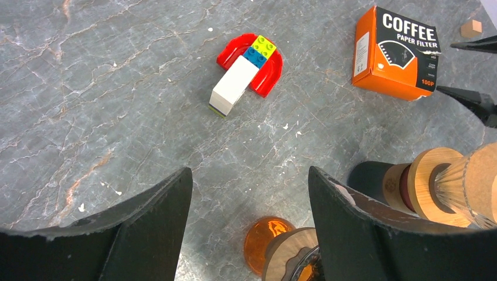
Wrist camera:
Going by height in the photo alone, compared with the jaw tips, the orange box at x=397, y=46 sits higher.
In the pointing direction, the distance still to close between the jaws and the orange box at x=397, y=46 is 0.322 meters.
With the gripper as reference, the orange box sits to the right.
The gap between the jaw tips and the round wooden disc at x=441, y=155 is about 0.283 meters.
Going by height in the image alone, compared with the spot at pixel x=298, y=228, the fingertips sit higher.
